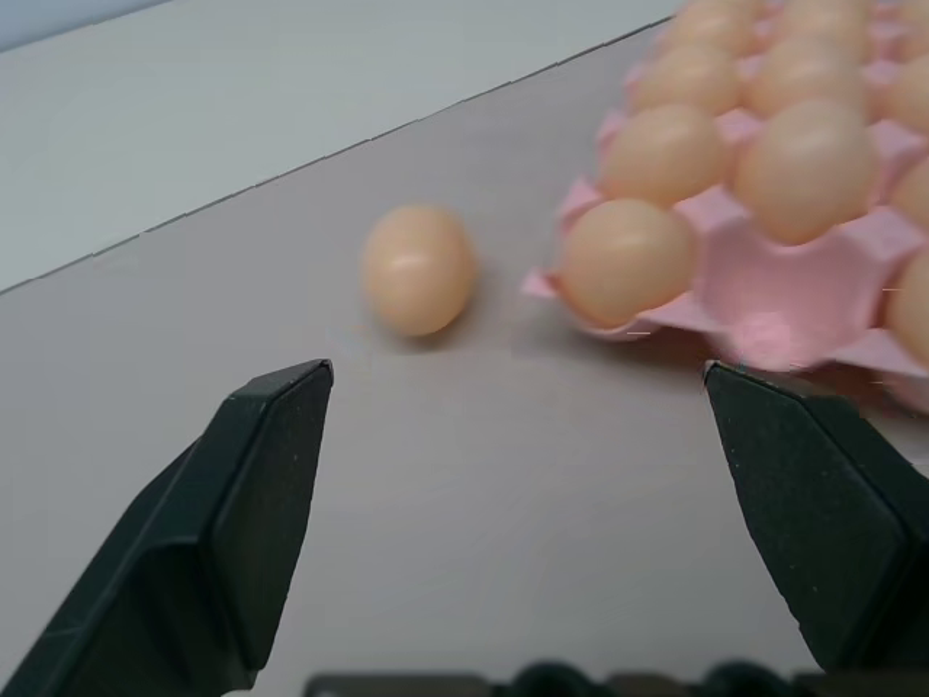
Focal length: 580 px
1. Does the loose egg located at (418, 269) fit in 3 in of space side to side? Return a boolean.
true
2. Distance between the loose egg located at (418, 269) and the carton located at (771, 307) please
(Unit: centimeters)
around 10.3 cm
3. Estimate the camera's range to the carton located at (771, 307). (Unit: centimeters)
around 16.2 cm
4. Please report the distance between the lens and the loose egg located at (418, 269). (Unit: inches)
around 6.8 in
